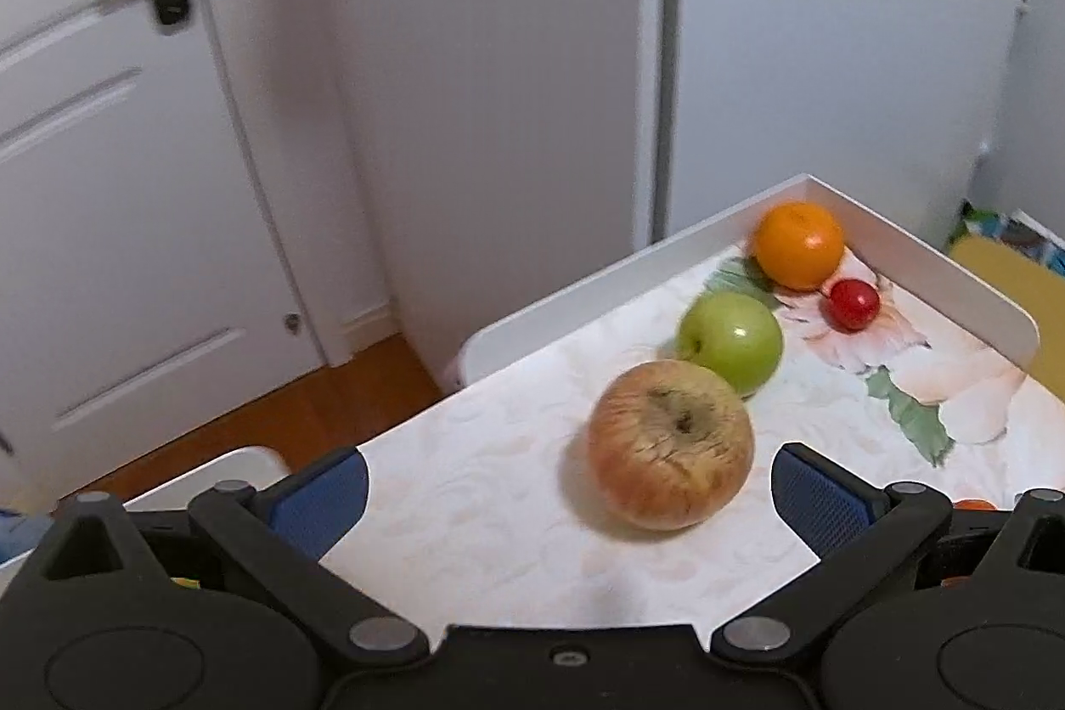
Trimming the picture strip by strip from its bottom, does the small red fruit at x=854, y=301 survive longer than the wrinkled red-yellow apple at x=668, y=444?

yes

After rotating the frame by 180°, which direction from the wrinkled red-yellow apple at x=668, y=444, left or right, would you look to find the small red fruit at x=854, y=301?

left

If the image were flipped only top to bottom, which side of the small red fruit at x=854, y=301 would the wrinkled red-yellow apple at x=668, y=444 be on, right or left?

left

After a vertical flip (top swapped with bottom), which half of the image would the green apple at x=730, y=338 be in, left or right?

right

In a camera frame with z pointing forward, is the z-offset from the wrinkled red-yellow apple at x=668, y=444 to the small red fruit at x=854, y=301 positive or negative?

positive

